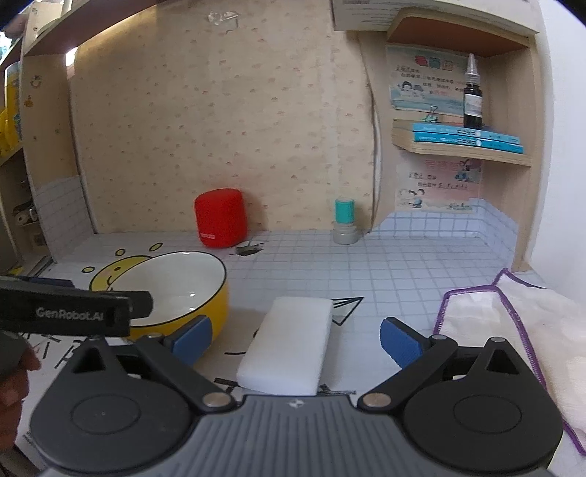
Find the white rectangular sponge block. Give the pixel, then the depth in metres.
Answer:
(287,345), 0.200 metres

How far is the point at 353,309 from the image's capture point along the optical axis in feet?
0.847

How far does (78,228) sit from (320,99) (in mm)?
551

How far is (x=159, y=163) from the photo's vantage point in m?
0.415

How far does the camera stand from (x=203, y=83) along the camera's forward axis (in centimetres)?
33.6

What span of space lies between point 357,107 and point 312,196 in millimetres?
153

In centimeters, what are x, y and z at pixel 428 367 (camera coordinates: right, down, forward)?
(3.8, 3.2, 6.7)

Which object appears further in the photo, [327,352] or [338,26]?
[338,26]

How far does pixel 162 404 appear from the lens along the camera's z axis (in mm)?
49

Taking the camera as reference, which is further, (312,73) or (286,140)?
(286,140)

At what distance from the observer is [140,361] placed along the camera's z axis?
7.3 cm

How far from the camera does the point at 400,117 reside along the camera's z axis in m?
0.315

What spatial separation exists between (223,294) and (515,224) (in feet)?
1.150

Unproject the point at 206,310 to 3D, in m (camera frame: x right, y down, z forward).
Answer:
(-0.062, 0.039, 0.179)

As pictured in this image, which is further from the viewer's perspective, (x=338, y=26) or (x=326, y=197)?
(x=326, y=197)

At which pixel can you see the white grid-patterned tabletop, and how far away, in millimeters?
(384, 264), 329 millimeters

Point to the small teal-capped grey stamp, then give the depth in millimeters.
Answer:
[344,222], 375 millimeters

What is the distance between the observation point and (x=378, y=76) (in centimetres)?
29.3

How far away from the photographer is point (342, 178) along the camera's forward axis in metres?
0.392

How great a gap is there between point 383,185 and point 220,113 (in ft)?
0.876
